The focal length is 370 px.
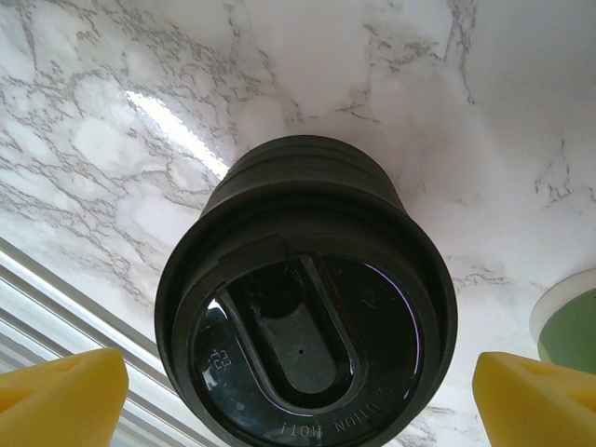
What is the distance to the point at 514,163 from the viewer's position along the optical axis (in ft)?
0.508

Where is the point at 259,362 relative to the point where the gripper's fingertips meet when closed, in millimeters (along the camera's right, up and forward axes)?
(-11, 0, 3)

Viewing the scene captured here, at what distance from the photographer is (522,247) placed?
0.173m

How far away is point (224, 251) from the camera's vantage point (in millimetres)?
90

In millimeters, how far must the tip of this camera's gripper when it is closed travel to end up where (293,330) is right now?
10

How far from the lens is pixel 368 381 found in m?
0.100

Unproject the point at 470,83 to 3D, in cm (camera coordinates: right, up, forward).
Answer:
(6.7, 5.6, 14.1)

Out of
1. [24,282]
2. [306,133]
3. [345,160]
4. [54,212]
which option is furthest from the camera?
[24,282]

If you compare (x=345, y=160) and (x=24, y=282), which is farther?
(x=24, y=282)

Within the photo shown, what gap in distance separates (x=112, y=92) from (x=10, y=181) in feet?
0.236

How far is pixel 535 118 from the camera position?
14.6 centimetres

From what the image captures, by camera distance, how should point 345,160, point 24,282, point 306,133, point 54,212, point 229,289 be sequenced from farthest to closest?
point 24,282, point 54,212, point 306,133, point 345,160, point 229,289

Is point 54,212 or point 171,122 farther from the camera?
point 54,212

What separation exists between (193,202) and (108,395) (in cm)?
10.0

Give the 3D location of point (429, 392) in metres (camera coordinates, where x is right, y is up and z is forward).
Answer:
(0.038, -0.047, 0.104)

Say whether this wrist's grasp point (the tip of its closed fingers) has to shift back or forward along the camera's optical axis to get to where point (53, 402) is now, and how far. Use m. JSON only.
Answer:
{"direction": "back", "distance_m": 0.025}

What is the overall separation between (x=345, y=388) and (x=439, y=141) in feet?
0.351

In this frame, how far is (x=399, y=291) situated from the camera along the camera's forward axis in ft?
0.306

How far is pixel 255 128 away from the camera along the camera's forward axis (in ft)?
0.507

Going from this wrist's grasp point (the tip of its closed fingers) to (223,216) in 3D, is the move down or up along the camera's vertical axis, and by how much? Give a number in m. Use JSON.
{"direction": "up", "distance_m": 0.039}

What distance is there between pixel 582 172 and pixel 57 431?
19.8cm

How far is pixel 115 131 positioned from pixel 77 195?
0.040 meters

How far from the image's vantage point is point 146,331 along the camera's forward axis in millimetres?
213

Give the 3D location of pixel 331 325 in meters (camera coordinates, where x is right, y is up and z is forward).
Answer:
(0.008, -0.025, 0.093)

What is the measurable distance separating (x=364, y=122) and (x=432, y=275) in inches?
2.93

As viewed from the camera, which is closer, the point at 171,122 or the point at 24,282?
the point at 171,122

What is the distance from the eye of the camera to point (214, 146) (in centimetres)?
15.9
